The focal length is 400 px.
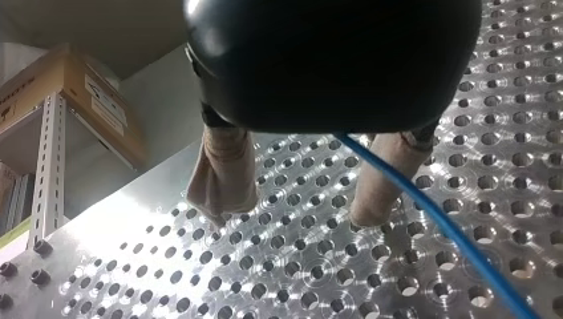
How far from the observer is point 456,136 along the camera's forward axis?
0.708 feet

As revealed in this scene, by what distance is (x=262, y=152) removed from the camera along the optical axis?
27.3cm

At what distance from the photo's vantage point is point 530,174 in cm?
18.4

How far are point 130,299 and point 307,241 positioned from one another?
11.0 cm

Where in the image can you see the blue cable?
[458, 235]

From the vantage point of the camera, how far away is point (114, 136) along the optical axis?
55.67 inches

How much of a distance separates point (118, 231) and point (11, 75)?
1798mm

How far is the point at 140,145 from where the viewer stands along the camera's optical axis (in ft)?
5.209

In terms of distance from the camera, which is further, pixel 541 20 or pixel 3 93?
pixel 3 93

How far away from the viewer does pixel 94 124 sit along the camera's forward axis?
52.91 inches

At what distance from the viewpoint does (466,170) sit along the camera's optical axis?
0.199 meters

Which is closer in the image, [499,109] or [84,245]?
[499,109]

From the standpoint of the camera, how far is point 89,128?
1.330m

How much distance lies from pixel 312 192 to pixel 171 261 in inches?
3.68

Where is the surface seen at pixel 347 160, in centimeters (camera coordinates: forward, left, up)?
(23.7, -3.6, 0.7)

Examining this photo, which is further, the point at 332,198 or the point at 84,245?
the point at 84,245

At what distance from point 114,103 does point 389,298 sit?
1.678 meters

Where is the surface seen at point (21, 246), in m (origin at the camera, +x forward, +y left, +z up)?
(0.785, 0.513, -0.145)
